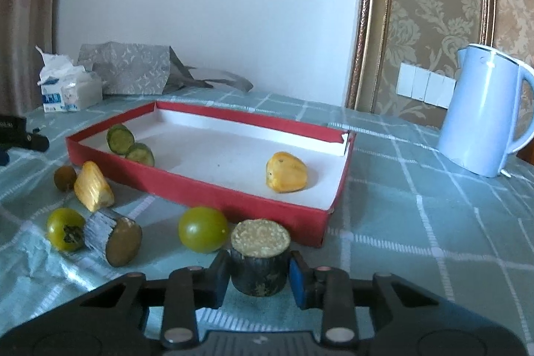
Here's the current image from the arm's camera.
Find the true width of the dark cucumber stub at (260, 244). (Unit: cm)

2.8 centimeters.

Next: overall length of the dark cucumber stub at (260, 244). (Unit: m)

0.040 meters.

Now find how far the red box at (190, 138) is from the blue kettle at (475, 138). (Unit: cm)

48.2 centimeters.

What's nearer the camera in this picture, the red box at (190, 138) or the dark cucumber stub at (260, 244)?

The dark cucumber stub.

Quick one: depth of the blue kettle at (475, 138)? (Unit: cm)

37.5 centimeters.

